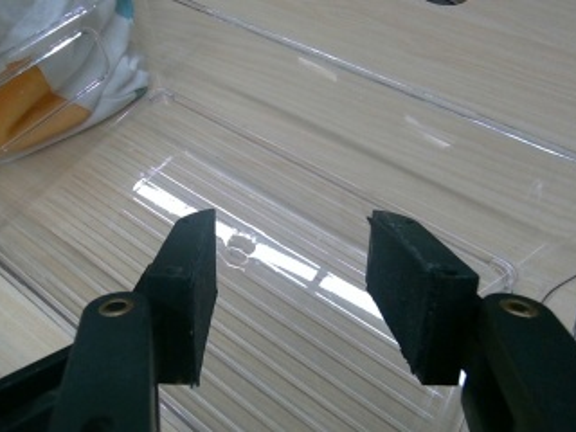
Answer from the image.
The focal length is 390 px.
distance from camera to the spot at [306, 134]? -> It's roughly 10.3 inches from the lens.
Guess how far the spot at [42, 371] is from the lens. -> About 2.4 inches from the camera.
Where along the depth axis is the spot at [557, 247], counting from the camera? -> 8.8 inches or so.
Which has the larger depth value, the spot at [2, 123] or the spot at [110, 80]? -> The spot at [110, 80] sits farther back.
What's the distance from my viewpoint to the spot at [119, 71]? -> It's roughly 10.0 inches from the lens.
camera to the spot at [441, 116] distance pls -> That's 10.9 inches.
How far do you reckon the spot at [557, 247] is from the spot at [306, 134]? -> Looks like 6.2 inches.
